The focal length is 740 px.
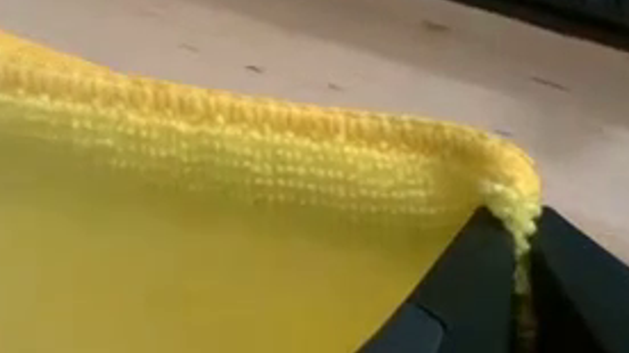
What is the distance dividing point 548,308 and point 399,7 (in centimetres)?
14.8

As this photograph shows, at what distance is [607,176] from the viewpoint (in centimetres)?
19.2

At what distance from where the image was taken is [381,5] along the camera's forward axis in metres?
0.216

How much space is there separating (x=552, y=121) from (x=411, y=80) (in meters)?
0.041

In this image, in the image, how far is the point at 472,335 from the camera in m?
0.068

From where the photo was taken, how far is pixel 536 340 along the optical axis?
0.088 m

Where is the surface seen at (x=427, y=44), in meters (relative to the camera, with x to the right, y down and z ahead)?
(0.033, -0.038, 0.211)

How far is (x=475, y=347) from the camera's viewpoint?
2.59 inches

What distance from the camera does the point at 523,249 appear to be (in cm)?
9.0

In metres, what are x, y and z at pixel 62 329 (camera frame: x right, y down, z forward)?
(-0.047, 0.029, 0.158)

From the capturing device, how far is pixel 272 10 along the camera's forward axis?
0.219m

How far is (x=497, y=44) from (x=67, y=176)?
4.81 inches

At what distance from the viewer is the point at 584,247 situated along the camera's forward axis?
0.087 m

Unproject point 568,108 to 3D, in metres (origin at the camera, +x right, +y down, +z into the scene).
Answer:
(0.072, -0.019, 0.200)

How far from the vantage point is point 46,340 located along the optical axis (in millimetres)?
160
